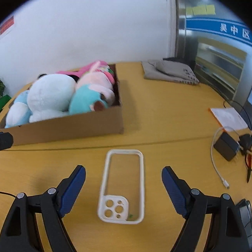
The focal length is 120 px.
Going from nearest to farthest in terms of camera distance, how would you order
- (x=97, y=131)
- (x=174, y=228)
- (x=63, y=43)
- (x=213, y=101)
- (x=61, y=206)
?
(x=61, y=206) < (x=174, y=228) < (x=97, y=131) < (x=213, y=101) < (x=63, y=43)

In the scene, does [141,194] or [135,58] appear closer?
[141,194]

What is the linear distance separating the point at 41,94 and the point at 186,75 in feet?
2.127

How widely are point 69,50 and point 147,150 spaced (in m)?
0.941

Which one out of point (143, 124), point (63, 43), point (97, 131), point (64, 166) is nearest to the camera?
point (64, 166)

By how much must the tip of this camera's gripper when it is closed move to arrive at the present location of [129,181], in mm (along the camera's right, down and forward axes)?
(10, 60, 83)

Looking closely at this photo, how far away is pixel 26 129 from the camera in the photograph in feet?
0.766

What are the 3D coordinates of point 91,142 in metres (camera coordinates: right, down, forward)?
(-0.085, 0.040, 0.282)

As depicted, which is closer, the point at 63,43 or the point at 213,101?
the point at 213,101

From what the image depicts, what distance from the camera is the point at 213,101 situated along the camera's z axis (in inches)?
17.01

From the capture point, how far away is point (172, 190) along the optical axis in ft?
0.279

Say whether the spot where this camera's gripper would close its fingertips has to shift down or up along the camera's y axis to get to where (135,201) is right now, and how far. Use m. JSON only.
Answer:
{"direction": "down", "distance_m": 0.088}

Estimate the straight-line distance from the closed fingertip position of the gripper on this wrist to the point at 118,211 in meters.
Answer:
0.110

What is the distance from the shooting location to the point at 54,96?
0.257m

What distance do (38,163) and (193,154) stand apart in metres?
0.385

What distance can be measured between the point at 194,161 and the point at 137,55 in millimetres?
881

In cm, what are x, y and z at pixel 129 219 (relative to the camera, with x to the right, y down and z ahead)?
(0.6, 15.6, 15.6)

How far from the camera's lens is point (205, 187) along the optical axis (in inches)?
7.21

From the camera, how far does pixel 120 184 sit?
20.6 cm

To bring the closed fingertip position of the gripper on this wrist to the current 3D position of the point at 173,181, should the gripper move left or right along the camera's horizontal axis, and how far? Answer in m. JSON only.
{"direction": "right", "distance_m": 0.041}

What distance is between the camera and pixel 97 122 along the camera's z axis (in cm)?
25.9

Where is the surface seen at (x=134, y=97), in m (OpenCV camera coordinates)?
(0.030, -0.103, 0.429)

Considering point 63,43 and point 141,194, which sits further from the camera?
point 63,43

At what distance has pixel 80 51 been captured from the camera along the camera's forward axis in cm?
75.3

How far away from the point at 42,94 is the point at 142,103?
311 millimetres

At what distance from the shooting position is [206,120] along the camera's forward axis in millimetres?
333

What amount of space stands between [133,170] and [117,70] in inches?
24.86
